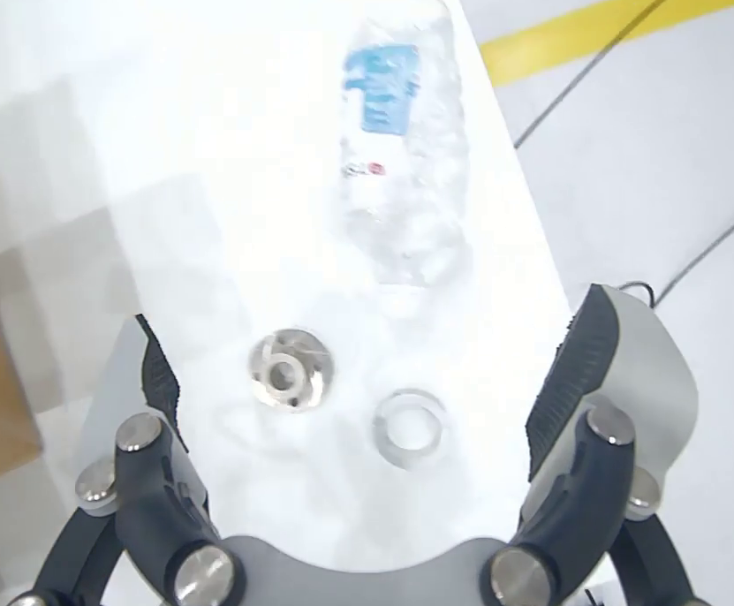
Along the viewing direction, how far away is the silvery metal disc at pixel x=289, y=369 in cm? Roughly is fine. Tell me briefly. Around 29 cm.
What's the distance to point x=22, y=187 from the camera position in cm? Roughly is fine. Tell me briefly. 31 cm.
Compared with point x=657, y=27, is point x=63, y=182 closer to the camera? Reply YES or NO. YES.
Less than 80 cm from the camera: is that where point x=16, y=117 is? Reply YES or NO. YES.
